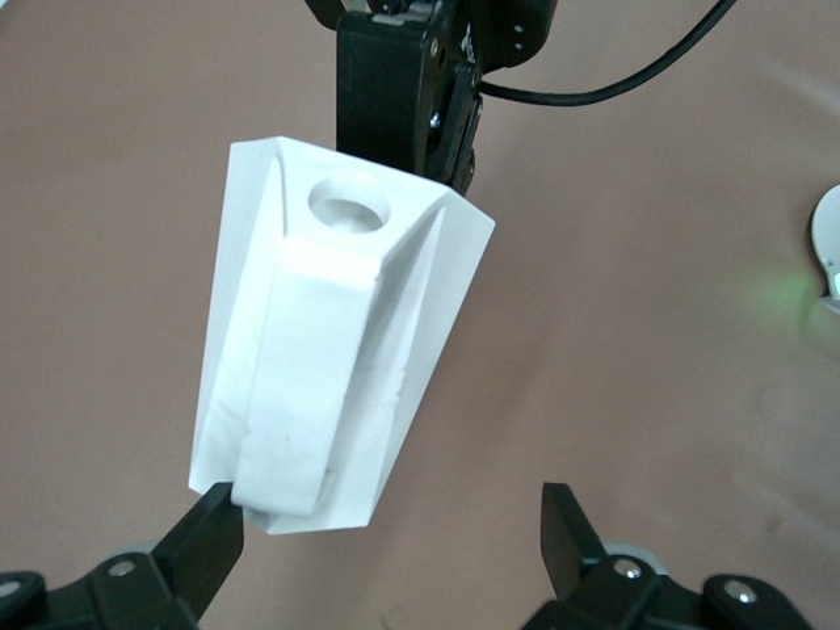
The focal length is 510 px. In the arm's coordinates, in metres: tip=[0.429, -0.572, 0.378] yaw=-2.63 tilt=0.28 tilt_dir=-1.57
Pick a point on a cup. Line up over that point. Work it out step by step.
Cup: at (327, 328)
Spot straight below the gripper: (366, 436)
Offset right in the image ≈ -0.018 m
Offset up in the image ≈ 0.054 m
Image right, in the arm's axes = (cos(yaw), sin(yaw)) = (cos(-2.63), sin(-2.63)) = (-0.872, -0.490)
Image up, in the arm's axes = (-sin(yaw), cos(yaw)) = (0.490, -0.872)
Move = offset right × image right + offset up × image up = -0.018 × (-0.872, -0.490) + 0.054 × (0.490, -0.872) = (0.042, -0.038) m
Target = tip + move = (0.429, -0.572) + (0.042, -0.038) = (0.471, -0.610) m
Length of the move = √(0.042² + (-0.038)²) = 0.057 m
Lined up before the move (within 0.02 m)? 0.057 ≥ 0.02, so no
